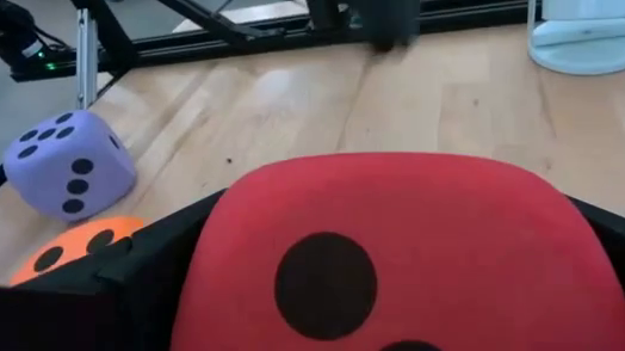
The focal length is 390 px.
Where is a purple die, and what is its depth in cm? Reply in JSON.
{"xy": [69, 165], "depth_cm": 33.9}
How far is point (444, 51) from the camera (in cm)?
44.5
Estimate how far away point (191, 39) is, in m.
0.617
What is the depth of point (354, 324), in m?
0.064
